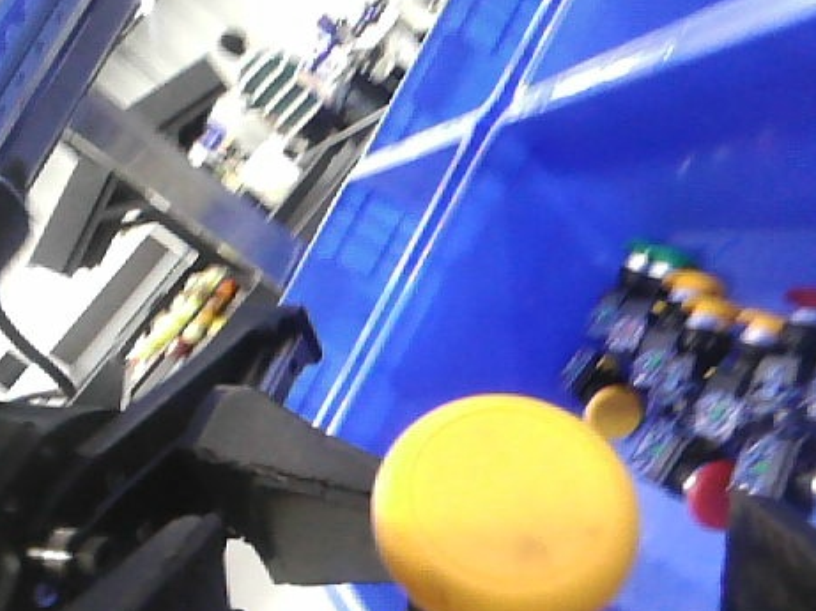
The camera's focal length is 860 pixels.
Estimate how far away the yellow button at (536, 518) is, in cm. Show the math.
Real size ≈ 3.5 cm
Edges: (374, 518), (638, 518)
Size in pixels = 638 - 374 = 264 px
Distance = focal length × real size / size in pixels = 860 × 3.5 / 264 = 11.4 cm
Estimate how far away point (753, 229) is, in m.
0.529
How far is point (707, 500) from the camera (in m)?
0.436
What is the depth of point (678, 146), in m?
0.488
